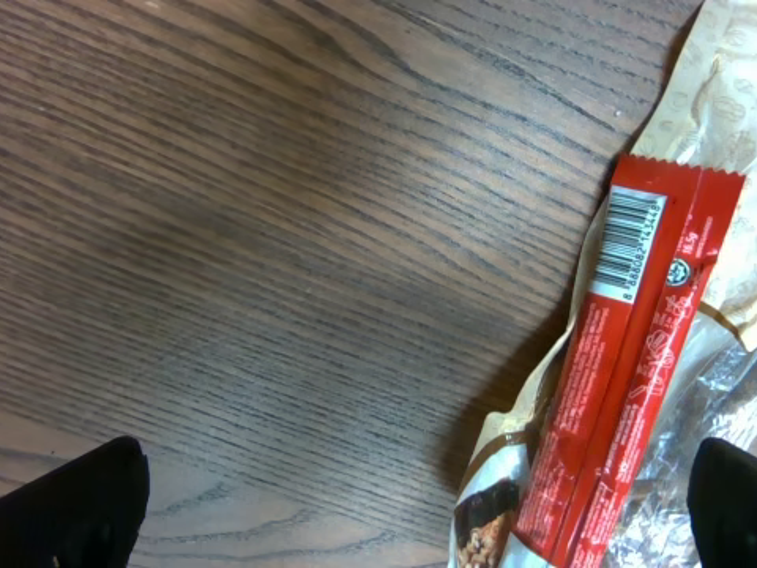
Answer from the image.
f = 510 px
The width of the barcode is 1.3 cm.
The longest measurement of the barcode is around 3.2 cm.
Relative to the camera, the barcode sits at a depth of 14.9 cm.
